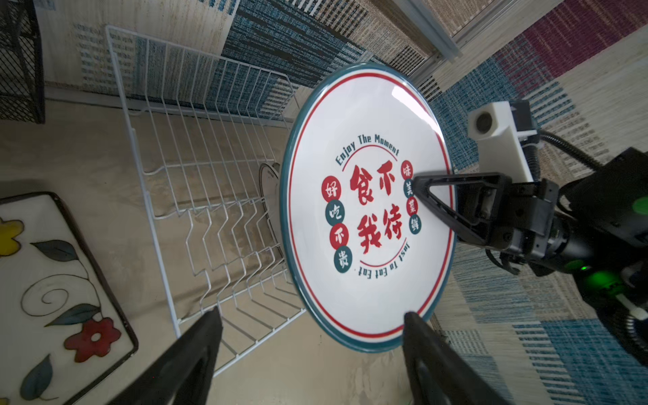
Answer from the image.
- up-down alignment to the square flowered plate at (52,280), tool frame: down by 9.7 centimetres
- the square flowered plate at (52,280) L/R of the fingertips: left
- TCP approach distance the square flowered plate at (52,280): 11.7 centimetres
